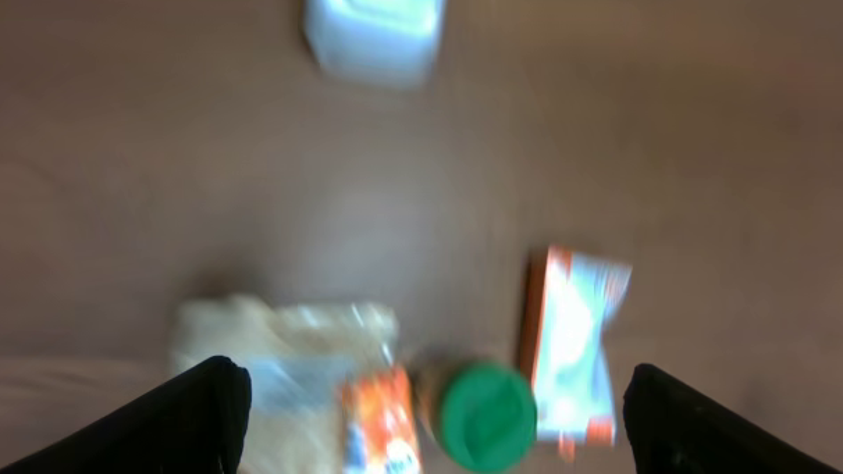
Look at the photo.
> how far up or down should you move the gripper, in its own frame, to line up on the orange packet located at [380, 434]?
down 17.6 cm
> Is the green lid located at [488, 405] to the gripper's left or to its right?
right
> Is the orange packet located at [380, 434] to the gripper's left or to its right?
left
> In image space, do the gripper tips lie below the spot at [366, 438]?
no
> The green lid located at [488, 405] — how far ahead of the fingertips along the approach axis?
12.8 cm
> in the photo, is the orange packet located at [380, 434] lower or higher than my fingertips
lower
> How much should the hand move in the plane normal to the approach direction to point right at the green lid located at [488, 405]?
right 3.4 cm, down 14.8 cm
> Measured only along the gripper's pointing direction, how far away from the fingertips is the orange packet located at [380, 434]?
13.0 cm
